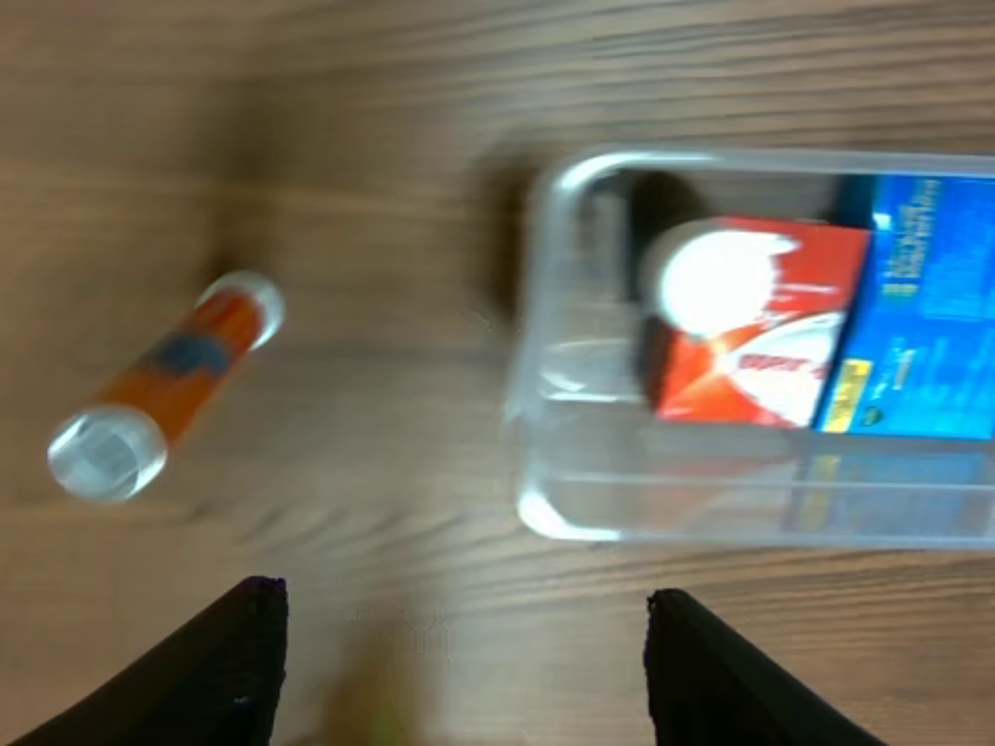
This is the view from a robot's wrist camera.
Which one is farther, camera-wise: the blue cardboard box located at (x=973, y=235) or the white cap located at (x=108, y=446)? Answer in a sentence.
For the blue cardboard box located at (x=973, y=235) versus the white cap located at (x=108, y=446), the deeper object is the blue cardboard box.
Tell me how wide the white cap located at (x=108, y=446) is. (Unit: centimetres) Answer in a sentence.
Measured across, the white cap located at (x=108, y=446) comes to 3.0 centimetres.
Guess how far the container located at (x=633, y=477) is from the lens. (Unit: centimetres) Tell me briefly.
The depth of the container located at (x=633, y=477) is 26.4 centimetres.
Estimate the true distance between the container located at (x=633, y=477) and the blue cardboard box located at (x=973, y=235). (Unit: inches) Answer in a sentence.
The blue cardboard box located at (x=973, y=235) lies at a distance from the container located at (x=633, y=477) of about 6.4 inches.
